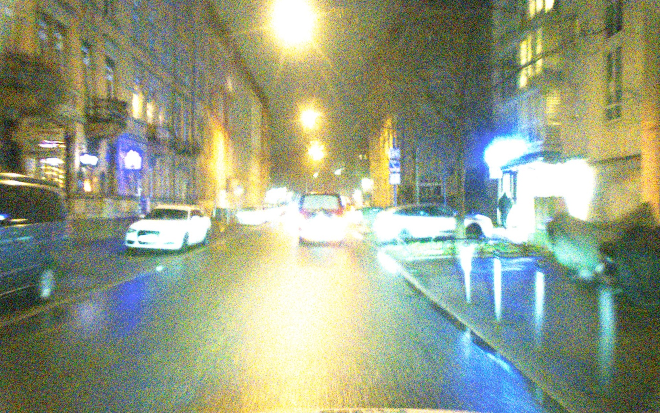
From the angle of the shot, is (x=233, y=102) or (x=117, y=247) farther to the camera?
(x=233, y=102)

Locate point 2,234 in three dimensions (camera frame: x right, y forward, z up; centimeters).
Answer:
(-459, 765, -41)

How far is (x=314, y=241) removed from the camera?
20.6m

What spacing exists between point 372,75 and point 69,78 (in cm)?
1197

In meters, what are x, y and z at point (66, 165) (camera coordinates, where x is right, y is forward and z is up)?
(-9.75, 20.08, 1.31)

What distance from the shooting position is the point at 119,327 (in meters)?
7.05

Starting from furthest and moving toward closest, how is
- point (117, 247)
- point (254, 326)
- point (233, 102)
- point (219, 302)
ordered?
point (233, 102) → point (117, 247) → point (219, 302) → point (254, 326)

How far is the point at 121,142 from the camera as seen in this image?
82.6ft

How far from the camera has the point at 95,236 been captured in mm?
21665

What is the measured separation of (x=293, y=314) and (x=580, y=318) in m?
3.93

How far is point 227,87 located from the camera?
53042mm

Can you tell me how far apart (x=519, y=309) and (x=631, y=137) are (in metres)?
12.4

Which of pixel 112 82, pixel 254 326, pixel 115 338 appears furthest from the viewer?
pixel 112 82

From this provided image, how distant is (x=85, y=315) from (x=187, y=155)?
27759 millimetres

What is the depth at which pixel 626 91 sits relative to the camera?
18.2 m

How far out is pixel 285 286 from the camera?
34.5 feet

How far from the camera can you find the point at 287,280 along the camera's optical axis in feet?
37.1

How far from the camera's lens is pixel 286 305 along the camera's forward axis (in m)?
8.59

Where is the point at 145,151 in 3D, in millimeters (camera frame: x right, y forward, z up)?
(-9794, 28591, 2540)

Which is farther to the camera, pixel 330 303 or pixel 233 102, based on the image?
pixel 233 102

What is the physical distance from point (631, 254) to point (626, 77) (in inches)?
505

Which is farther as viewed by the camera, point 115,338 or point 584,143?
point 584,143

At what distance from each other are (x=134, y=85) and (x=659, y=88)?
22.3 m
